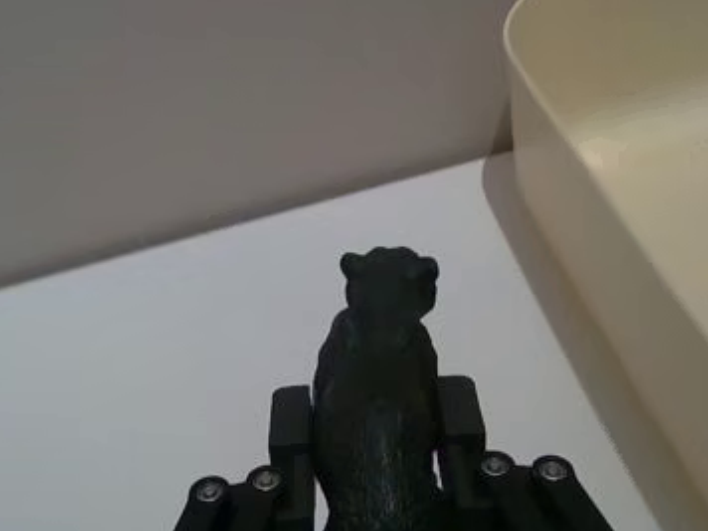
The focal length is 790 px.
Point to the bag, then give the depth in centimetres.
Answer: I can't tell, because I don't see any bag.
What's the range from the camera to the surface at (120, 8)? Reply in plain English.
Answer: The surface at (120, 8) lies at roughly 26.1 centimetres from the camera.
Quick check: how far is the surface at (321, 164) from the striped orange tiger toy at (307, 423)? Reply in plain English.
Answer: This image doesn't seem to have a striped orange tiger toy in it.
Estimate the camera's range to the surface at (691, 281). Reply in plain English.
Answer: From where the picture was taken, the surface at (691, 281) is about 29.1 centimetres away.
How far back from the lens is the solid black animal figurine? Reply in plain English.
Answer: Looking through the camera, the solid black animal figurine is about 15.1 centimetres away.
